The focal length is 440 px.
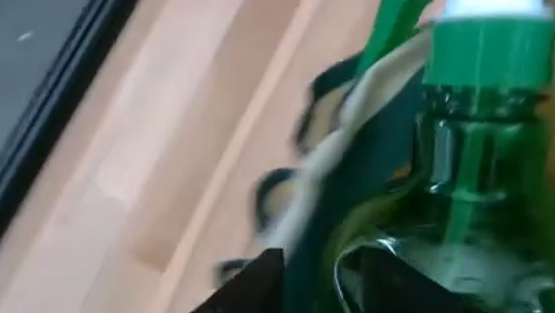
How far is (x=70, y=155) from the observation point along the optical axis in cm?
32.5

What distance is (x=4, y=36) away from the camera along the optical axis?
5.116 ft

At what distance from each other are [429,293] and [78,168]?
0.296 meters

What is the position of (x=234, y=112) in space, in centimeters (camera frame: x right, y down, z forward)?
(-2.8, -2.9, 29.4)

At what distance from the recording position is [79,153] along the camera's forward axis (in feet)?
1.062

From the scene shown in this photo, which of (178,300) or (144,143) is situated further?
(144,143)

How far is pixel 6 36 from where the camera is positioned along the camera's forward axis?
1556 mm

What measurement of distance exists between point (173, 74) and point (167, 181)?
3.22 inches

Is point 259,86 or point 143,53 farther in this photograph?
point 143,53

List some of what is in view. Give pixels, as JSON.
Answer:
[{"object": "green spray bottle", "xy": [482, 214]}]

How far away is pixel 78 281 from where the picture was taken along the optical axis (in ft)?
0.937

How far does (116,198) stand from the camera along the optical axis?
0.982 ft

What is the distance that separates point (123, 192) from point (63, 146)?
0.233 ft

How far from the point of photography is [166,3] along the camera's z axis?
13.75 inches

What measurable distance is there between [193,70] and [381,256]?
249 millimetres

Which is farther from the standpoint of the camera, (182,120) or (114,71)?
(114,71)

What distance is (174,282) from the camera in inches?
10.40

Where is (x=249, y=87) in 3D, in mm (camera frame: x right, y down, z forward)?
(-18, -45, 298)
